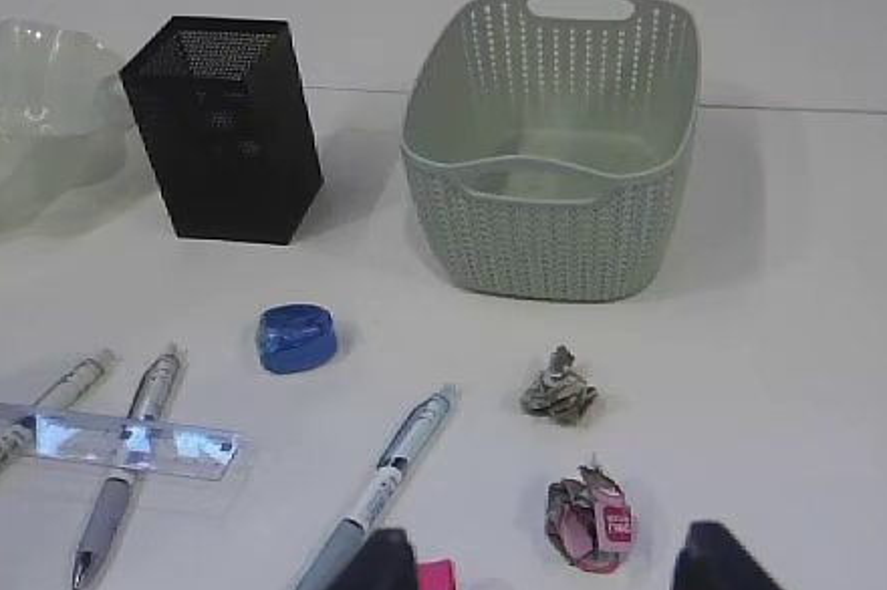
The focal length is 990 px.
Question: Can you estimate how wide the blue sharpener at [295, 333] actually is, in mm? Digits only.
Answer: 38

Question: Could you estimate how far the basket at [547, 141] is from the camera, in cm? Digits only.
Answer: 67.5

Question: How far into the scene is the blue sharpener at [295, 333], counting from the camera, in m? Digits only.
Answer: 0.507

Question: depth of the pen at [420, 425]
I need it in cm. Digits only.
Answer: 47.5

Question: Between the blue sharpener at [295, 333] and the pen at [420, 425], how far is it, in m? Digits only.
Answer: 0.088

